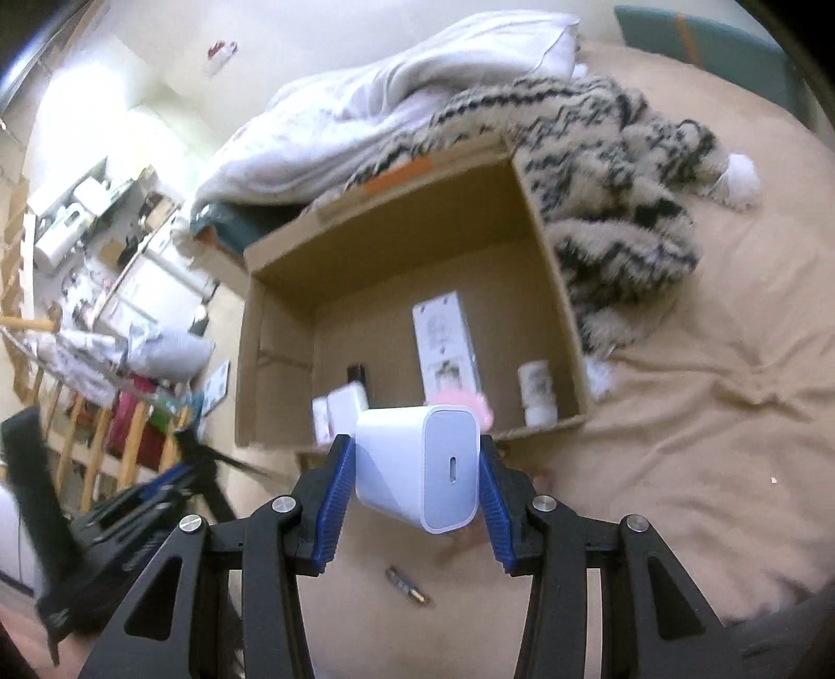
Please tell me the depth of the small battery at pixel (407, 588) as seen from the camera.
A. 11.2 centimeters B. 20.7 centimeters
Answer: B
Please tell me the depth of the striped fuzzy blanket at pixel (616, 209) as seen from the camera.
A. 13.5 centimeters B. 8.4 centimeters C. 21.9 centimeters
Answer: C
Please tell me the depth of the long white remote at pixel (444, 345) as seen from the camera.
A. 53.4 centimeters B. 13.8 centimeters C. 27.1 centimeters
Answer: C
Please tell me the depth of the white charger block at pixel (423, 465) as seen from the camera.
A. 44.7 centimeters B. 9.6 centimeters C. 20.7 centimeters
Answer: B
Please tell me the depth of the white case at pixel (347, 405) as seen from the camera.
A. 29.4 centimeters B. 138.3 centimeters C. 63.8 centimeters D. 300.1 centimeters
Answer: A
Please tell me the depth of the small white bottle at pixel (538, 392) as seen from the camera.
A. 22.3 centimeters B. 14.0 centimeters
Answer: A
